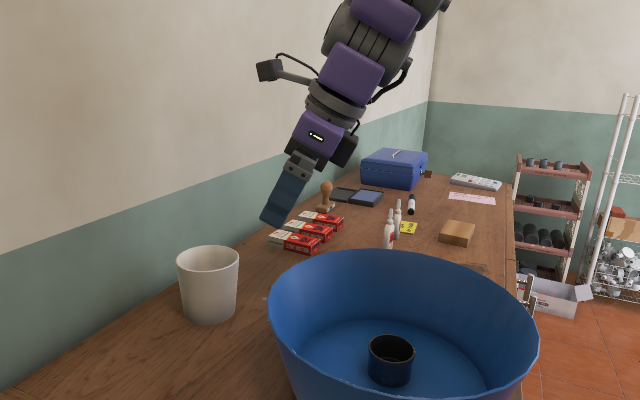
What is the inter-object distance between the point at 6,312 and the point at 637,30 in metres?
2.919

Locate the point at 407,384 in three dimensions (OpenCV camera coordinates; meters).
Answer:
(0.101, 0.213, 0.486)

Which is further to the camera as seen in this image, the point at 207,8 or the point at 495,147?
the point at 495,147

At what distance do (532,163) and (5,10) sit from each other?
2.449 m

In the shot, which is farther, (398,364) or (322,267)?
(322,267)

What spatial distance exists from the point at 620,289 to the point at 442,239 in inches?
85.02

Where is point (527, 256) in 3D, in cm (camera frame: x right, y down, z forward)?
(137.7, 37.5, 279.8)

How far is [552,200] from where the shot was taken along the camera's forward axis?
99.27 inches

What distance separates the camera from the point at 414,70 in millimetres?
2219

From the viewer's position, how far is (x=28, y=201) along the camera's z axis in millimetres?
448

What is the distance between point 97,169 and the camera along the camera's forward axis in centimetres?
52.1

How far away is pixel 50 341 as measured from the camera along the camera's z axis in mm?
499

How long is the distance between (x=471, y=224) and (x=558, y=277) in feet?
6.270

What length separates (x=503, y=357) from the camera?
0.475 metres

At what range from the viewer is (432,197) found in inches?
47.61

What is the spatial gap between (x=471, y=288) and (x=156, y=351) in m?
0.409

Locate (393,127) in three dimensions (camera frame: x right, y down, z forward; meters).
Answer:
(0.345, -0.340, 1.979)

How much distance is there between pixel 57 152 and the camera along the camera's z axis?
18.48 inches

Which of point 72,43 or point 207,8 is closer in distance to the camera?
point 72,43

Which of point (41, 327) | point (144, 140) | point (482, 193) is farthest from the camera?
point (482, 193)

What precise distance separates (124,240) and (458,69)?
253.0 centimetres

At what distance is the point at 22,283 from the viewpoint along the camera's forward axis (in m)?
0.456

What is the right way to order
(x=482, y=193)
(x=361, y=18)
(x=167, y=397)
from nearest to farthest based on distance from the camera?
(x=361, y=18), (x=167, y=397), (x=482, y=193)
